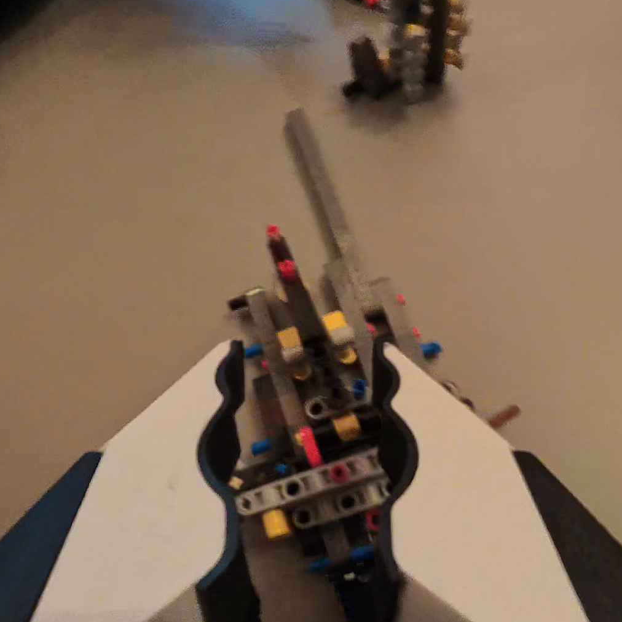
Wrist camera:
Between the long grey beam seen at 318,186 and the spot at 13,535, how far is it?
194 mm

Which is nearer in depth, the spot at 299,482 or the spot at 490,176?
the spot at 299,482

What's the distance from my viewpoint to the long grey beam seen at 318,186?
238 mm

How far does the spot at 176,390 lie from the point of view of this shot?
110 mm

